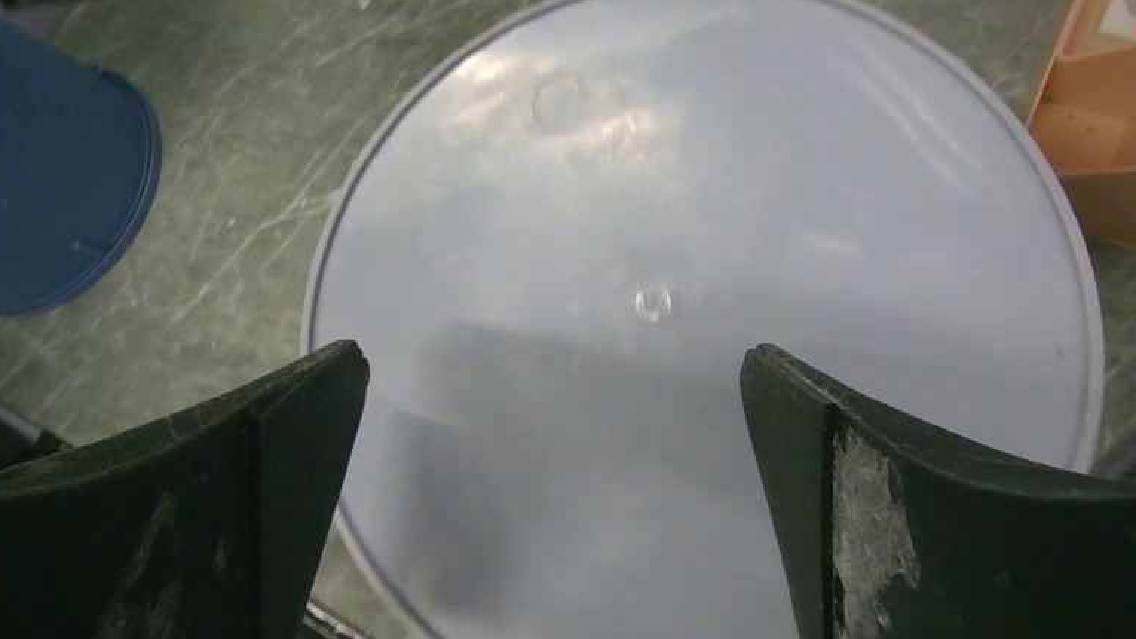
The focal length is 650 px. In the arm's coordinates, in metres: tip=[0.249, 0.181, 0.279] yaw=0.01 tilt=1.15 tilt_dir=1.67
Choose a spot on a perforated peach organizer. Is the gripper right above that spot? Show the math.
Perforated peach organizer: pixel (1114, 104)
Going straight down, the gripper lands at: (564, 367)
Offset right in the picture ≈ 0.283 m
Offset up in the picture ≈ 0.185 m
Picture right, in the arm's axes = (cos(yaw), sin(yaw)) = (cos(0.01), sin(0.01)) = (1.000, 0.010)
Picture up, in the arm's axes = (-sin(yaw), cos(yaw)) = (-0.010, 1.000)
Move = offset right · picture right + offset up · picture up = 0.283 · (1.000, 0.010) + 0.185 · (-0.010, 1.000) = (0.281, 0.188) m
Target = tip + move = (0.249, 0.181) + (0.281, 0.188) = (0.530, 0.369) m
Length of the move = √(0.281² + 0.188²) = 0.338 m
Lined up (within 0.02 m)? 0.338 ≥ 0.02, so no
